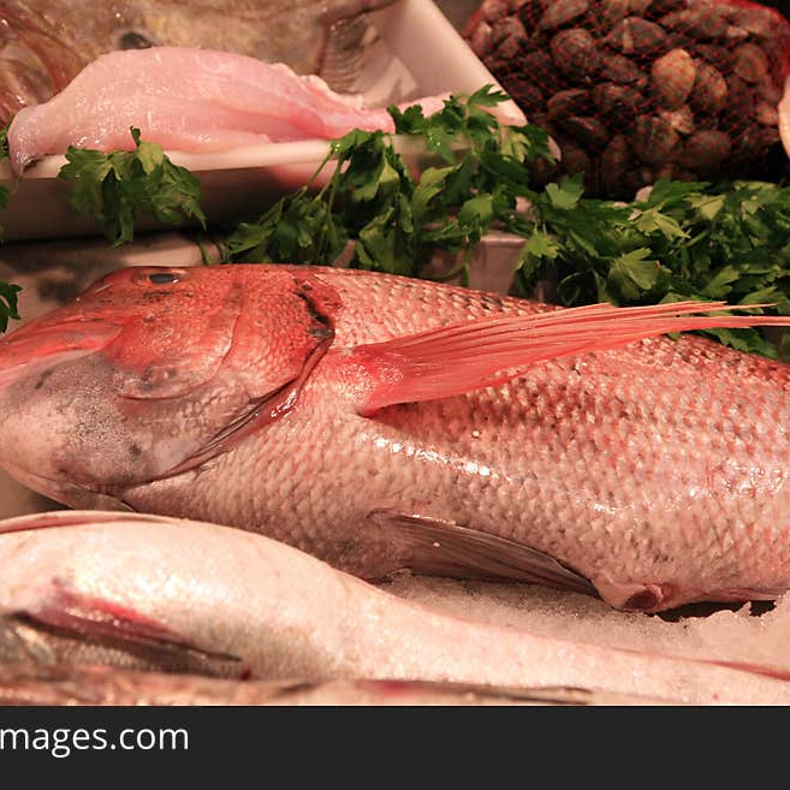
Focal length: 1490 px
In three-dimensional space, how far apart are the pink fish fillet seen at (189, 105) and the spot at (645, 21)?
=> 30.1 cm
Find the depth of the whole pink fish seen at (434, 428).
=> 68.4 cm
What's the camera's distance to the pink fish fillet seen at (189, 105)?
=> 79.5 cm
